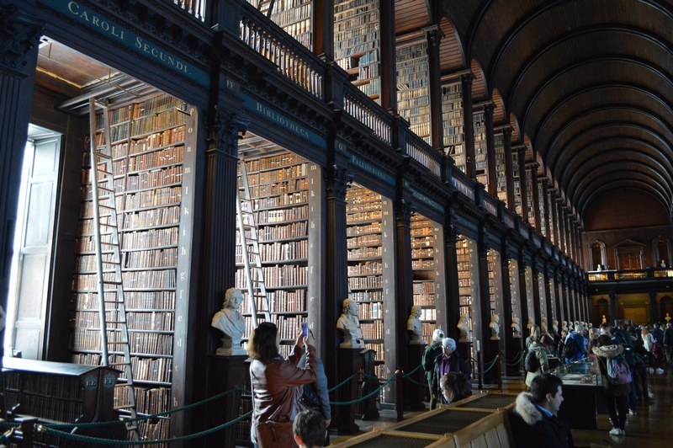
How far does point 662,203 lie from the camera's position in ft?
106

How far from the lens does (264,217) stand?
24.4ft

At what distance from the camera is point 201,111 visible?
5098 millimetres

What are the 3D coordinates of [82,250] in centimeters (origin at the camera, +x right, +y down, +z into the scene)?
(-316, 33, 653)

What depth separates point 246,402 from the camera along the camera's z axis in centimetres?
617

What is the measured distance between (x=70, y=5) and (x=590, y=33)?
1640cm

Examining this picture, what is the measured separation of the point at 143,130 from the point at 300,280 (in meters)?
2.72

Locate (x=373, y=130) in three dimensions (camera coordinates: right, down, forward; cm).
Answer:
(57, -143, 804)

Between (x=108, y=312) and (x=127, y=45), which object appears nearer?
(x=127, y=45)

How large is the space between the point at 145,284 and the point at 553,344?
11649 millimetres

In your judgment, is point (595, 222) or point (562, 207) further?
point (595, 222)

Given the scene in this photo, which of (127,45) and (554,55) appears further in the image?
(554,55)

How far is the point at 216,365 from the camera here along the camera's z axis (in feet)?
15.5

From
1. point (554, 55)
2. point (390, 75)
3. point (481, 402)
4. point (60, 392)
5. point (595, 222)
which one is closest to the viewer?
point (481, 402)

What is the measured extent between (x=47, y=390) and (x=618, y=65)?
20200 mm

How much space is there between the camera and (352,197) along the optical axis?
9.29m

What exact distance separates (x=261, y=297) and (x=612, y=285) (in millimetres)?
30778

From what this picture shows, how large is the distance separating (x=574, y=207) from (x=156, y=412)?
31.5m

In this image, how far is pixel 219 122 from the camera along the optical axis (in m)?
5.12

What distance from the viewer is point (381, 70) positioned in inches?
340

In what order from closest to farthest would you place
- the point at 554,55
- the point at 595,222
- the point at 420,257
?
the point at 420,257 → the point at 554,55 → the point at 595,222

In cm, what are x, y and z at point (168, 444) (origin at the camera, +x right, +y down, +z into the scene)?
(-148, 195, 465)

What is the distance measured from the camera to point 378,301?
8.59 metres
